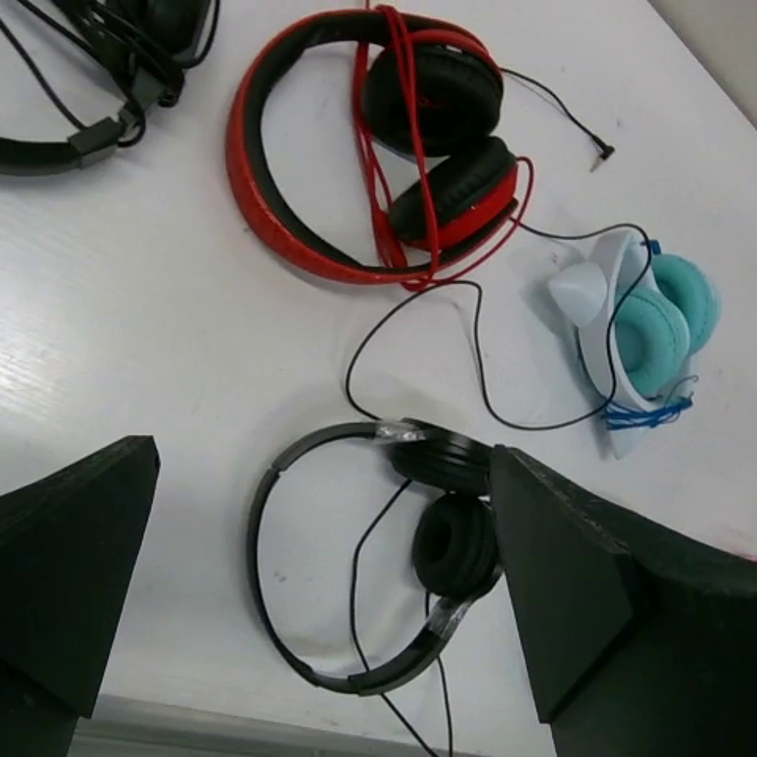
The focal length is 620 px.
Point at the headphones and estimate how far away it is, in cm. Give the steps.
Pixel: (454, 552)
Edge pixels: (359, 423), (387, 691)
Apparent size = sqrt((387 - 359)^2 + (691 - 423)^2) = 269 px
True size: about 16.3 cm
Distance = focal length * true size / apparent size = 620 * 16.3 / 269 = 37.6 cm
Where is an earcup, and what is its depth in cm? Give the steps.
Pixel: (650, 327)
Edge pixels: (620, 309), (677, 372)
Apparent size = sqrt((677 - 620)^2 + (372 - 309)^2) = 85 px
True size: about 6.6 cm
Distance = focal length * true size / apparent size = 620 * 6.6 / 85 = 48.1 cm
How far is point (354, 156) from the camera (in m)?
0.415
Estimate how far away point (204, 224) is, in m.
0.361
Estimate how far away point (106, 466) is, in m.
0.123
